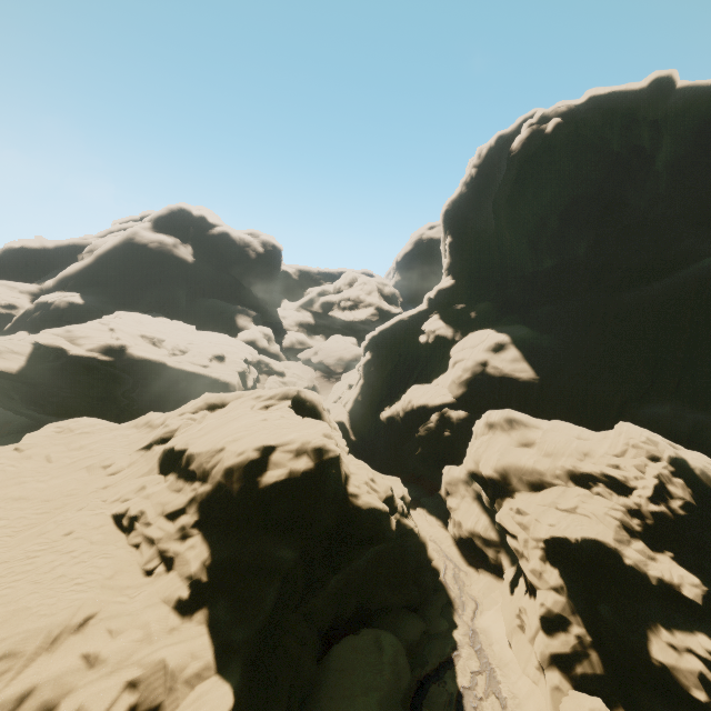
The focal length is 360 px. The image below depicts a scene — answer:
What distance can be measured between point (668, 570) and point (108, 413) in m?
54.6

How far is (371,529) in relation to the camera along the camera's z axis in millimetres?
13586

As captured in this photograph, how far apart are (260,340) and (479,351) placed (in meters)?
47.6

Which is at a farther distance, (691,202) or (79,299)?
(79,299)

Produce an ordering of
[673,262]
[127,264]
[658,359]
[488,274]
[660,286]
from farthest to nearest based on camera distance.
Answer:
[127,264], [488,274], [673,262], [660,286], [658,359]

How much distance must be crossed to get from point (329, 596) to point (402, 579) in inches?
181

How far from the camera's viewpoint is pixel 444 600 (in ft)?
70.9

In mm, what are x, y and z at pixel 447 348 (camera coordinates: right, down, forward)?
(10868, -856, 42156)

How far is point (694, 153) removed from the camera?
35.6m

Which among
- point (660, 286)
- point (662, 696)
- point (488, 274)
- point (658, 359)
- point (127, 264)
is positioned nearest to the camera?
point (662, 696)

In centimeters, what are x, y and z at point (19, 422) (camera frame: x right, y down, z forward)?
(-4697, 939, 4969)

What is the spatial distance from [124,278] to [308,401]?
71.4 metres

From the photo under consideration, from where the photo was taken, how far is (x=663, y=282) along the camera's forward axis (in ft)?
107

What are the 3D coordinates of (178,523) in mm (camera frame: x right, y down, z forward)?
(-6495, 6169, 13031)

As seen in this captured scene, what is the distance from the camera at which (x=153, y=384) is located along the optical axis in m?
44.6

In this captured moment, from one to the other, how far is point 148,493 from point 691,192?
172 feet

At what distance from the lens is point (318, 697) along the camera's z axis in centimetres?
1277

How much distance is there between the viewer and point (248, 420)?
16234 millimetres

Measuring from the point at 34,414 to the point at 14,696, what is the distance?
5134 centimetres

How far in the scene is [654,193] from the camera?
3606 cm

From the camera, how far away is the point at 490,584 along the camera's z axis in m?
23.5

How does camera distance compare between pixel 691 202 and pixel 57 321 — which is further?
pixel 57 321

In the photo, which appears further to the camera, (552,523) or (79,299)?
(79,299)
